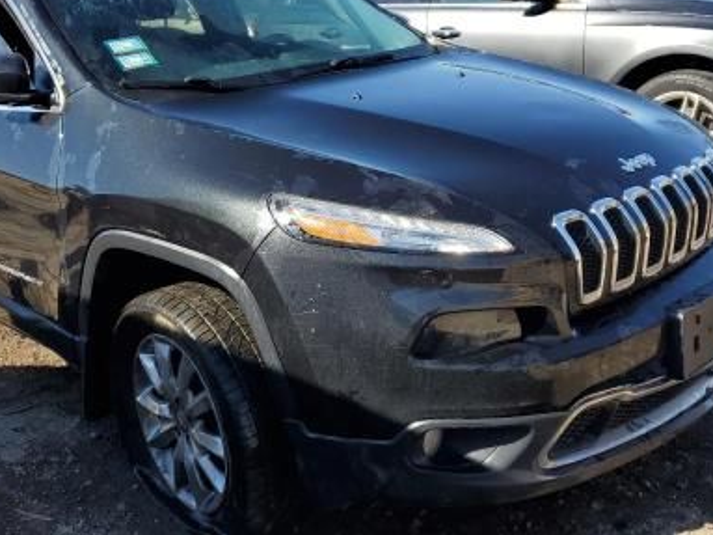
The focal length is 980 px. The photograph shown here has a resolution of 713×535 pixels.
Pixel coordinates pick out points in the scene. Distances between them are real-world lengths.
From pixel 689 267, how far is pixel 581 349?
64cm

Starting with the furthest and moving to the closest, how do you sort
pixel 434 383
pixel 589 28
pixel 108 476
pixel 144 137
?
pixel 589 28 > pixel 108 476 > pixel 144 137 > pixel 434 383

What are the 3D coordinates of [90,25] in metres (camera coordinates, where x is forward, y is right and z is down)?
(3.32, -0.92, -0.84)

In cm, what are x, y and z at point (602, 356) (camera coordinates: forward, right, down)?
(253, 62, 22)

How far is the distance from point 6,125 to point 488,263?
1.84 meters

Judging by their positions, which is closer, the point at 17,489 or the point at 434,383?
the point at 434,383

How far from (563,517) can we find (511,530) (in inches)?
6.9

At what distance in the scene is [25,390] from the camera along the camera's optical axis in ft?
13.5

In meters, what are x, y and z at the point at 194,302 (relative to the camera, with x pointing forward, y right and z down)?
(2.81, -0.47, 0.10)

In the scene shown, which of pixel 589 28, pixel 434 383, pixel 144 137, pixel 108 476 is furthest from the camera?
pixel 589 28

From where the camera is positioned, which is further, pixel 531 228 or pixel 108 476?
pixel 108 476

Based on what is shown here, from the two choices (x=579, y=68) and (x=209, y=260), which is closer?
(x=209, y=260)

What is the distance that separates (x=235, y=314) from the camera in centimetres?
275

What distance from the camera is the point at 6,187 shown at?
333 centimetres

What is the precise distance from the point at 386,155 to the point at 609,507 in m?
1.33

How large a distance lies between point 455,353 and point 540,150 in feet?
2.27

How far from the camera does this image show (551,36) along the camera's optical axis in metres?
6.55

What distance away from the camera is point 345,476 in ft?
8.41

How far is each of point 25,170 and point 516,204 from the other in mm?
1685

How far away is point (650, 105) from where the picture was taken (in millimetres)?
3450

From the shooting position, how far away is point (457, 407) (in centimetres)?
243

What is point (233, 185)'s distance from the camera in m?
2.64

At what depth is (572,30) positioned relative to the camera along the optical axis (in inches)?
254
